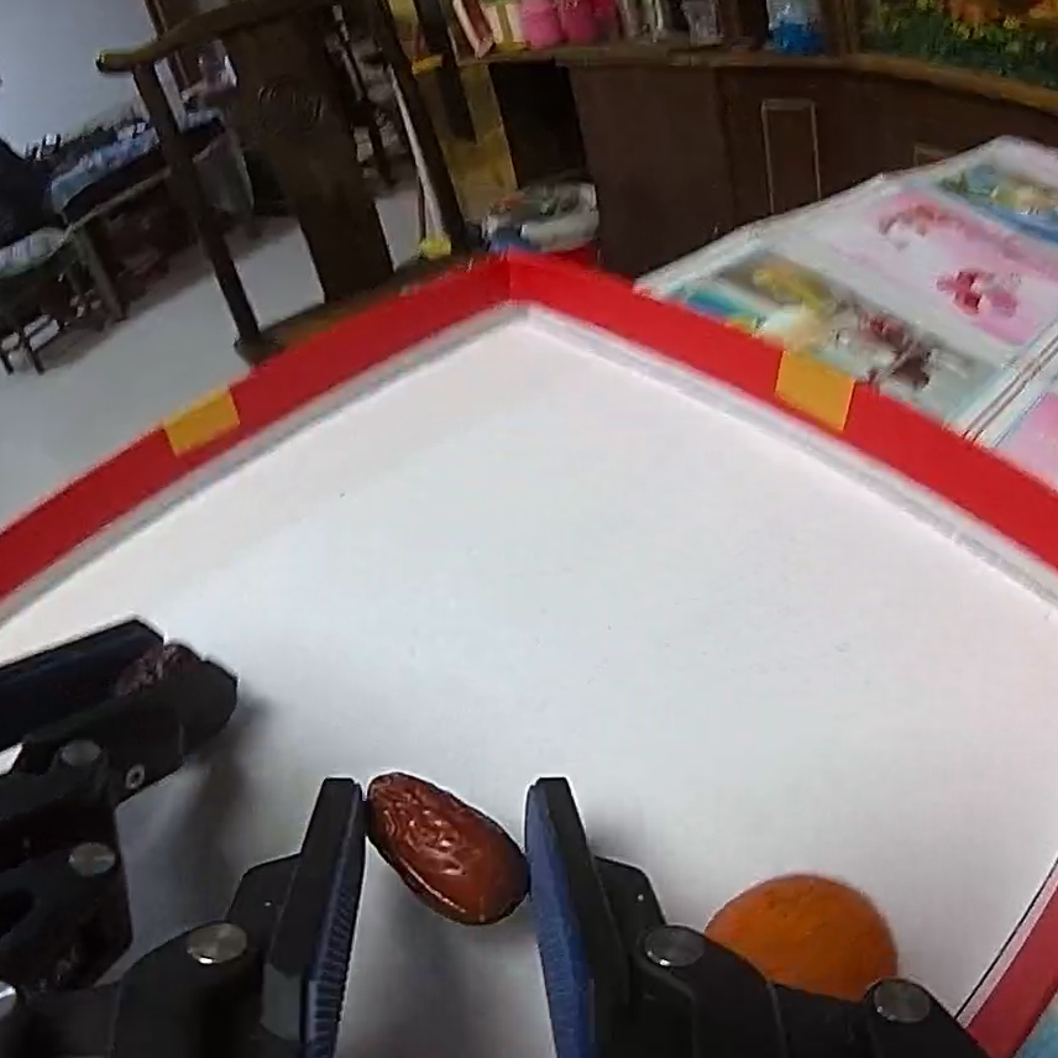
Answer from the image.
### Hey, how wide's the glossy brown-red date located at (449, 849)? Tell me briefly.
0.017 m, roughly.

